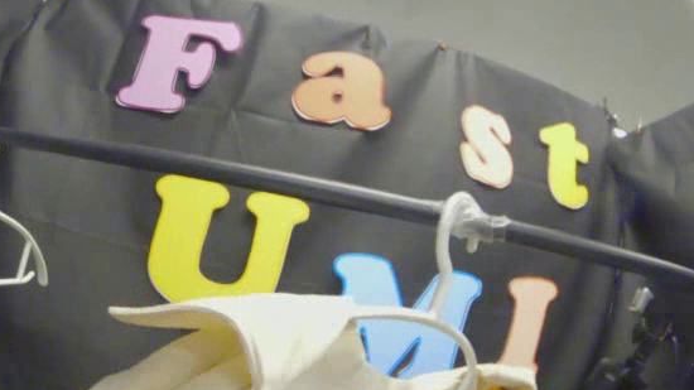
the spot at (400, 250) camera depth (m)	0.853
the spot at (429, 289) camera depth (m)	0.837
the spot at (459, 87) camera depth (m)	1.037
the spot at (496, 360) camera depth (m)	0.851
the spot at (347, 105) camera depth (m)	0.947
